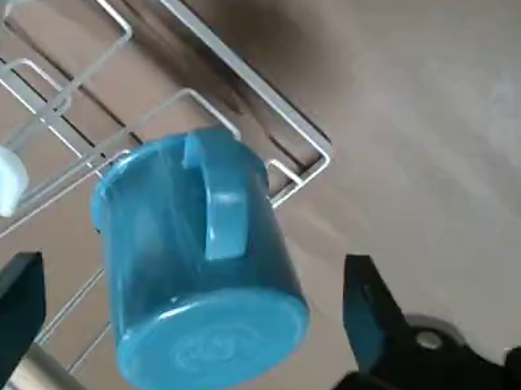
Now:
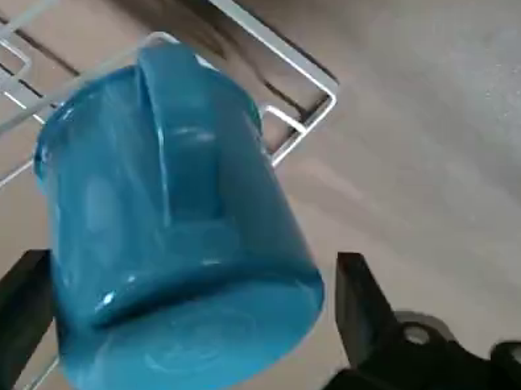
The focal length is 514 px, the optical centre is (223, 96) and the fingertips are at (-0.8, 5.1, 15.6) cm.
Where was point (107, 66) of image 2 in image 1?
[147, 119]
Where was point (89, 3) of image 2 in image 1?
[130, 57]
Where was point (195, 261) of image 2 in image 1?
[222, 287]
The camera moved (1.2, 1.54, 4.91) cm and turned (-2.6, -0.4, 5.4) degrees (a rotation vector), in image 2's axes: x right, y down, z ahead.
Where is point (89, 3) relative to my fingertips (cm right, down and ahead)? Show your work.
In image 1: (130, 57)
Lens distortion: small
Without the rotation = (130, 57) rotated by (2.6, 0.4, -5.4) degrees = (129, 42)
Disparity in x = 129 − 89 = 40 px
Pixels from centre = 129 − 223 = -94 px
Depth = (focal length × move right − pixels from centre × move ahead) / disparity = (514 × 1.2 − (-94) × 4.91) / 40 = (616.8 − (-461.54)) / 40 = 1078.34 / 40 = 27.0 cm
Right of the camera = (x − centre x) × depth / focal length = (89 − 223) × 27.0 / 514 = -7.0 cm
Down from the camera = (y − centre y) × depth / focal length = (3 − 96) × 27.0 / 514 = -4.9 cm
Offset = (right, down, depth) − fingertips = (-7.0, -4.9, 27.0) − (-0.8, 5.1, 15.6) = (-6.2, -10.0, 11.4) cm
Would closing now pinch that exact spot? no
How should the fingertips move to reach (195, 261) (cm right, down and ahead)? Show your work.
In image 1: (222, 287)
Lens distortion: small
Without the rotation = (222, 287) rotated by (2.6, 0.4, -5.4) degrees = (242, 260)
Disparity in x = 242 − 195 = 47 px
Pixels from centre = 242 − 223 = 19 px
Depth = (focal length × move right − pixels from centre × move ahead) / disparity = (514 × 1.2 − 19 × 4.91) / 47 = (616.8 − 93.29) / 47 = 523.51 / 47 = 11.1 cm
Right of the camera = (x − centre x) × depth / focal length = (195 − 223) × 11.1 / 514 = -0.6 cm
Down from the camera = (y − centre y) × depth / focal length = (261 − 96) × 11.1 / 514 = 3.6 cm
Offset = (right, down, depth) − fingertips = (-0.6, 3.6, 11.1) − (-0.8, 5.1, 15.6) = (0.2, -1.5, -4.5) cm
Would closing now pinch that exact spot? no
